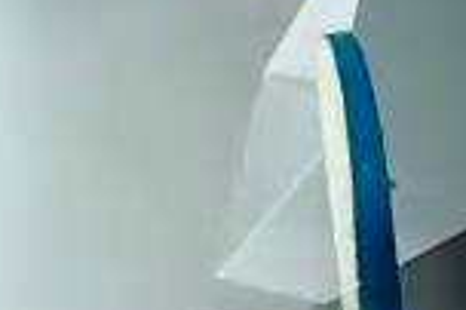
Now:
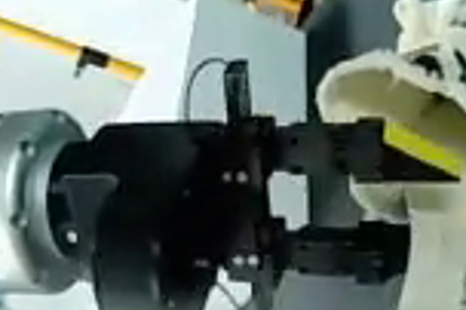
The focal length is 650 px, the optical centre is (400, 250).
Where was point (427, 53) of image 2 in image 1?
out of view
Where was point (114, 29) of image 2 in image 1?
out of view
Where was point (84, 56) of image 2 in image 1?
out of view
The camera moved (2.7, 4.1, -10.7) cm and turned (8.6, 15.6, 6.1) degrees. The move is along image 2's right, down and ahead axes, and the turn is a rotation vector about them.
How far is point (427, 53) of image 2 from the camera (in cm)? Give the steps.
Match in image 1: out of view, so can't triangulate
Estimated depth: about 33.5 cm
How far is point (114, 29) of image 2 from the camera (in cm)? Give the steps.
Match in image 1: out of view, so can't triangulate
Estimated depth: about 199.8 cm
